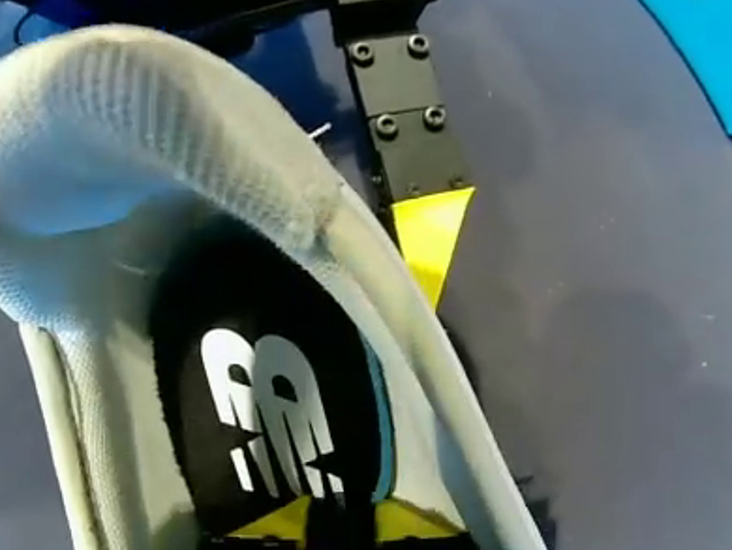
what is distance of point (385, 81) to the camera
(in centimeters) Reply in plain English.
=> The range from the camera to point (385, 81) is 8.9 cm.
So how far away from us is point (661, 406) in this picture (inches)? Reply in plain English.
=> The depth of point (661, 406) is 5.0 in.
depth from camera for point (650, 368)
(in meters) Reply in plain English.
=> The depth of point (650, 368) is 0.132 m.
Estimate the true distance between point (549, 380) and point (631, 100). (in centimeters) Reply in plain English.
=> The estimated distance from point (631, 100) to point (549, 380) is 15.6 cm.
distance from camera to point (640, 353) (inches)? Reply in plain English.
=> The range from the camera to point (640, 353) is 5.2 in.
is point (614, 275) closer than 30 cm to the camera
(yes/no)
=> yes
